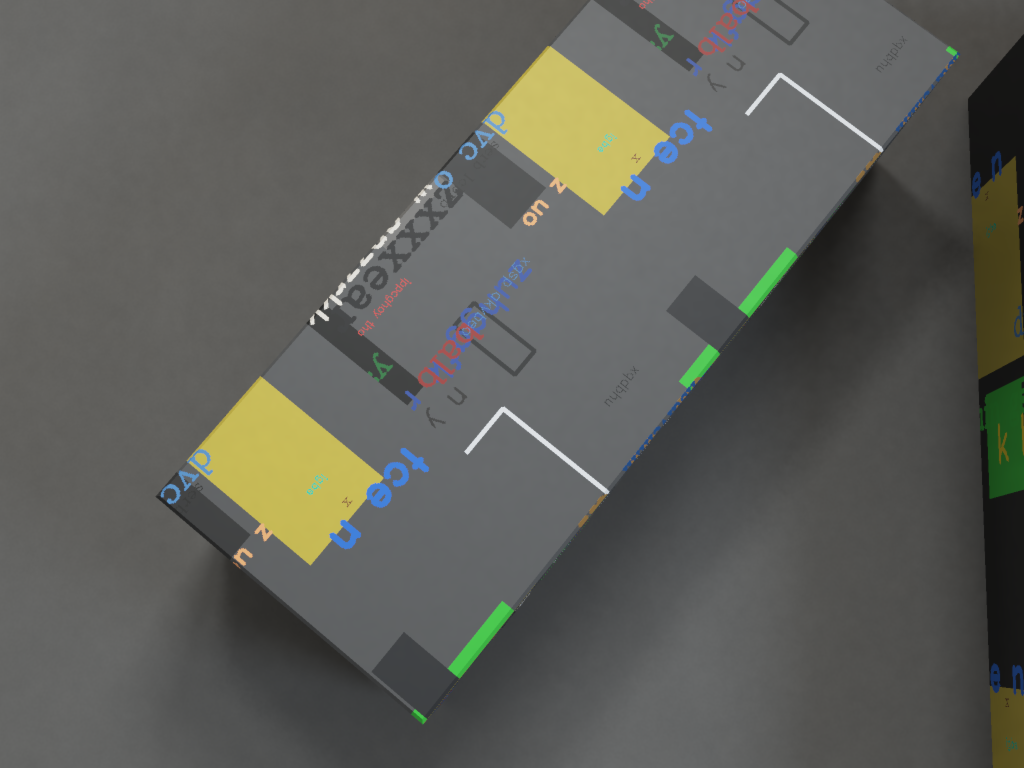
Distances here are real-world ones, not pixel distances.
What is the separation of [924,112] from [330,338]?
0.627 ft

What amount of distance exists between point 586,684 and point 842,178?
0.14 meters

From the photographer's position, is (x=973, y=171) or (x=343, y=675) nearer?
(x=343, y=675)

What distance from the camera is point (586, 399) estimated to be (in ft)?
0.91

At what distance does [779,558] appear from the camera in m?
0.34

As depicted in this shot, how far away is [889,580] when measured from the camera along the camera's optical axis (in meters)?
0.34

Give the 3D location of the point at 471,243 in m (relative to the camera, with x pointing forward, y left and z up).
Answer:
(0.283, 0.009, 0.031)

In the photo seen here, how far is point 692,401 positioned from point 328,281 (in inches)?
4.17

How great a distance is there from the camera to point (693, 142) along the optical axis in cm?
28.8

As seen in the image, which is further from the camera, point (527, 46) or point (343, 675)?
point (527, 46)

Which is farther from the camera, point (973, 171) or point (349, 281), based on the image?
point (973, 171)

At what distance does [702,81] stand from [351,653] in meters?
0.15

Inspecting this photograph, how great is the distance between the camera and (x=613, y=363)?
27.8cm

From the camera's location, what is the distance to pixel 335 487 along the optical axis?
10.74 inches

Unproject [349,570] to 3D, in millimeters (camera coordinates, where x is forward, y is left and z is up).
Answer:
(269, 35, -40)

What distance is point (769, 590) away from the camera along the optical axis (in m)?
0.34

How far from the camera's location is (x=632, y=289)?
11.07 inches
